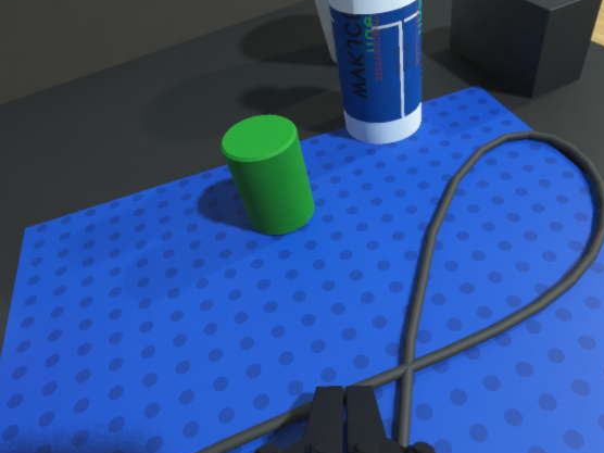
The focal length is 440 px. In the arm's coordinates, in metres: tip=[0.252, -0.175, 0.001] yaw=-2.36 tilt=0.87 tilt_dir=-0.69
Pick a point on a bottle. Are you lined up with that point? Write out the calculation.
Bottle: pixel (378, 62)
Where the gripper would land if lowered straight down: (347, 408)
Gap right in the picture ≈ 0.026 m
Gap up in the picture ≈ 0.165 m
Picture right, in the arm's axes = (cos(yaw), sin(yaw)) = (cos(-2.36), sin(-2.36)) = (-0.710, -0.704)
Picture up, in the arm's axes = (-sin(yaw), cos(yaw)) = (0.704, -0.710)
Move = gap right × picture right + gap up × picture up = 0.026 × (-0.710, -0.704) + 0.165 × (0.704, -0.710) = (0.098, -0.135) m
New position = tip + move = (0.252, -0.175) + (0.098, -0.135) = (0.350, -0.310) m
Distance to move = √(0.098² + (-0.135)²) = 0.167 m
Lined up (within 0.02 m)? 0.167 ≥ 0.02, so no
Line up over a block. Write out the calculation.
Block: pixel (526, 35)
Where the gripper would land if lowered straight down: (347, 408)
Gap right in the picture ≈ 0.118 m
Gap up in the picture ≈ 0.210 m
Picture right, in the arm's axes = (cos(yaw), sin(yaw)) = (cos(-2.36), sin(-2.36)) = (-0.710, -0.704)
Picture up, in the arm's axes = (-sin(yaw), cos(yaw)) = (0.704, -0.710)
Move = gap right × picture right + gap up × picture up = 0.118 × (-0.710, -0.704) + 0.210 × (0.704, -0.710) = (0.064, -0.232) m
New position = tip + move = (0.252, -0.175) + (0.064, -0.232) = (0.316, -0.407) m
Distance to move = √(0.064² + (-0.232)²) = 0.241 m
Lined up before the move (within 0.02 m)? 0.241 ≥ 0.02, so no
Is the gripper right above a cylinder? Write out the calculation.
Cylinder: pixel (269, 173)
Where the gripper would land if lowered straight down: (347, 408)
Gap right in the picture ≈ -0.029 m
Gap up in the picture ≈ 0.095 m
Picture right, in the arm's axes = (cos(yaw), sin(yaw)) = (cos(-2.36), sin(-2.36)) = (-0.710, -0.704)
Picture up, in the arm's axes = (-sin(yaw), cos(yaw)) = (0.704, -0.710)
Move = gap right × picture right + gap up × picture up = -0.029 × (-0.710, -0.704) + 0.095 × (0.704, -0.710) = (0.087, -0.047) m
New position = tip + move = (0.252, -0.175) + (0.087, -0.047) = (0.339, -0.222) m
Distance to move = √(0.087² + (-0.047)²) = 0.099 m
Lined up (within 0.02 m)? 0.099 ≥ 0.02, so no
